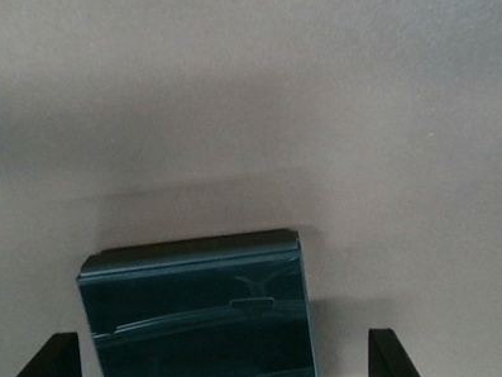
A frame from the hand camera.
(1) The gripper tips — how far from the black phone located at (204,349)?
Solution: 14 mm.
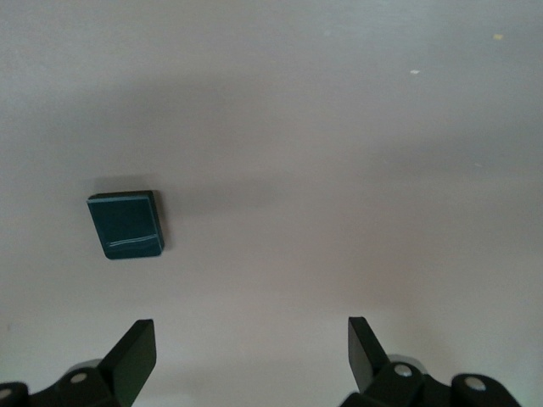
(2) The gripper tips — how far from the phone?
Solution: 270 mm.
